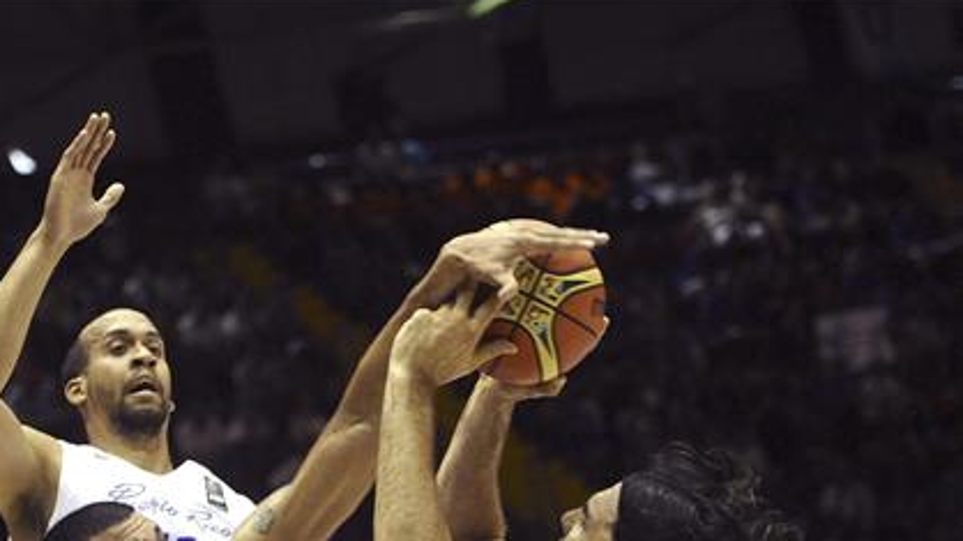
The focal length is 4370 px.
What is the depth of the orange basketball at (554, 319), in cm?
675.0
